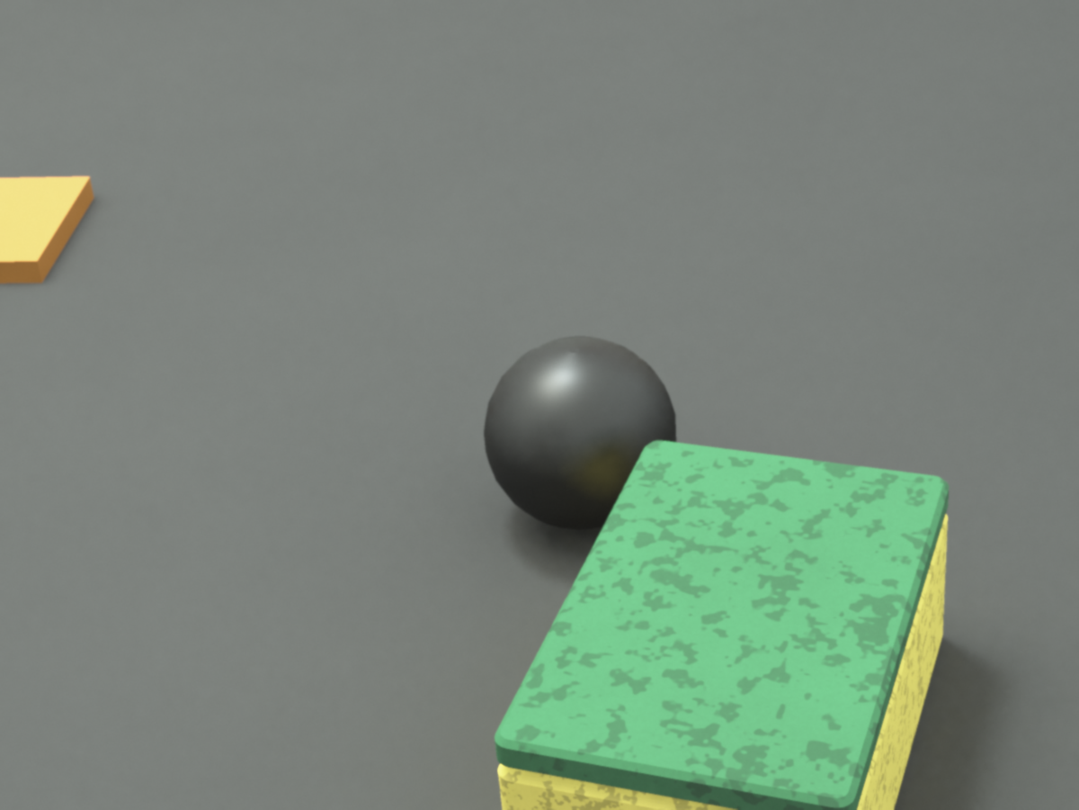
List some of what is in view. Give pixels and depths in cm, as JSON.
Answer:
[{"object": "ball", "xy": [574, 428], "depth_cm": 41.2}]

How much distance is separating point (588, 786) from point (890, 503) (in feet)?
0.273

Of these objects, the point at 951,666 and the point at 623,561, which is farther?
the point at 951,666

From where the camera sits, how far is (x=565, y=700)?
336 millimetres

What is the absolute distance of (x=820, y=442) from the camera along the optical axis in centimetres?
45.8

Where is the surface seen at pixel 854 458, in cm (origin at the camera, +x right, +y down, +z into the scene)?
(6.8, 1.2, 45.2)

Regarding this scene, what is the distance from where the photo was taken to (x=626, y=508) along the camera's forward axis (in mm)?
379

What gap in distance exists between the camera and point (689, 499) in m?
0.380

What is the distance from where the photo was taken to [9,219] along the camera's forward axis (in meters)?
0.564

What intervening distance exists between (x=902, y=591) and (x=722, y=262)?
190 millimetres

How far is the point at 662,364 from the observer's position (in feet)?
1.609

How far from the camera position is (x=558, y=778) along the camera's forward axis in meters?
0.330

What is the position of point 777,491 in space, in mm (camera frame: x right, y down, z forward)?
(43, 16, 380)

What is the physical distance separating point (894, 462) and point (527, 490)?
0.085 m

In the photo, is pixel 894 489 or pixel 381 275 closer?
pixel 894 489

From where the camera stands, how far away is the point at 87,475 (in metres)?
0.468

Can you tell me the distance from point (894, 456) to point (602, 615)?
12.1 centimetres

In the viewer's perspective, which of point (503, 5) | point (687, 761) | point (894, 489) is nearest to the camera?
point (687, 761)
